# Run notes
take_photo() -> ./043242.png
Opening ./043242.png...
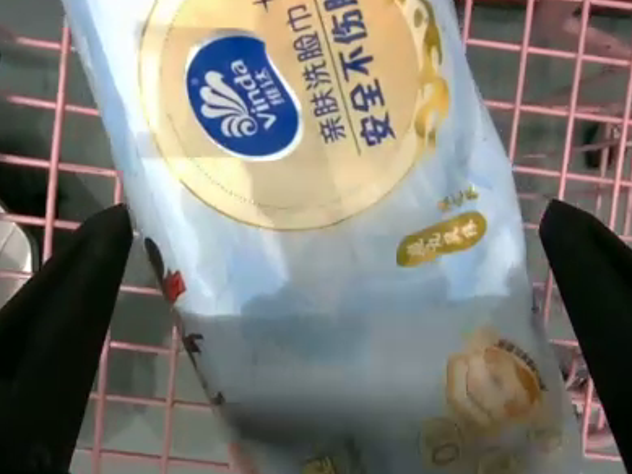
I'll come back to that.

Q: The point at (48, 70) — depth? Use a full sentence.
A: Looking through the camera, the point at (48, 70) is about 78.3cm away.
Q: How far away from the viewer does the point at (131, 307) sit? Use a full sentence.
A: The distance from the camera to the point at (131, 307) is 79.6cm.
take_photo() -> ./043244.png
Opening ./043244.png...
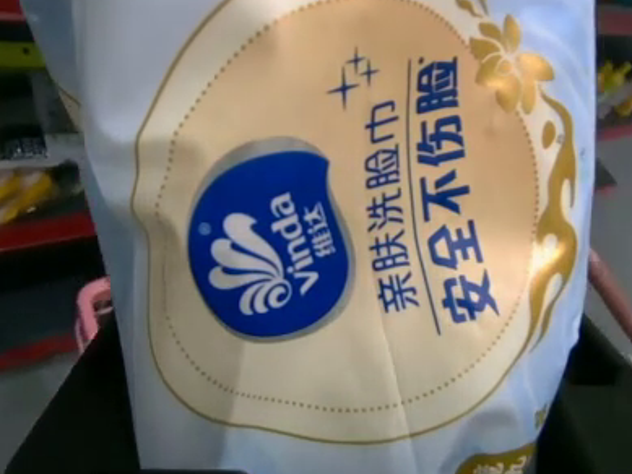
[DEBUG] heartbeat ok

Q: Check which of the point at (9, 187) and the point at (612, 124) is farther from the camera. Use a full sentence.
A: Of the pair the point at (9, 187) and the point at (612, 124), the one farther out is the point at (612, 124).
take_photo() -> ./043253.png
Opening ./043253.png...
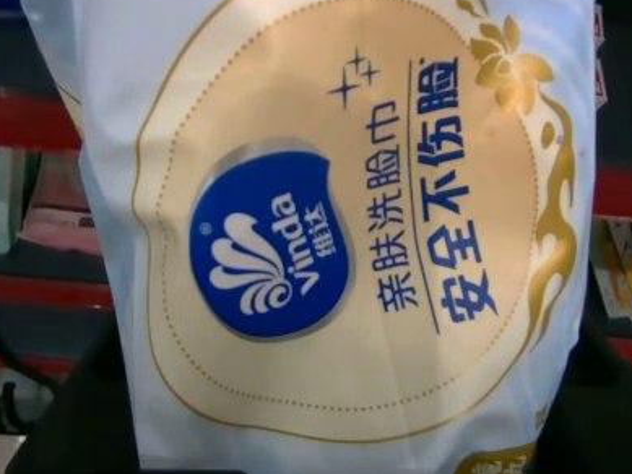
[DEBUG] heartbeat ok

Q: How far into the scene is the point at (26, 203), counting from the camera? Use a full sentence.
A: By my estimate, the point at (26, 203) is 70.9cm from the camera.
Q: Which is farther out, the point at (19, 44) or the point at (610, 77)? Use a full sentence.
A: As for the point at (19, 44) and the point at (610, 77), the farther away is the point at (610, 77).
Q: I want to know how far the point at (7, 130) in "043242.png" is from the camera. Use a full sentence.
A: The depth of the point at (7, 130) in "043242.png" is 77.6cm.
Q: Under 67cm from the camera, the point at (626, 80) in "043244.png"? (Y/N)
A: N
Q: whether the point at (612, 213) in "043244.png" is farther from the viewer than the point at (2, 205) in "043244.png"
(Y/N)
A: Y
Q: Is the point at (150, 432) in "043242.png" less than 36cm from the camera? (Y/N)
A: N
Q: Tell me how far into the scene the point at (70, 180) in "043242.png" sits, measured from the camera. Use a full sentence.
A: Relative to the camera, the point at (70, 180) in "043242.png" sits at a depth of 79.7cm.
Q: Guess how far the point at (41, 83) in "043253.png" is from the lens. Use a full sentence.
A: Looking through the camera, the point at (41, 83) in "043253.png" is about 33.0cm away.
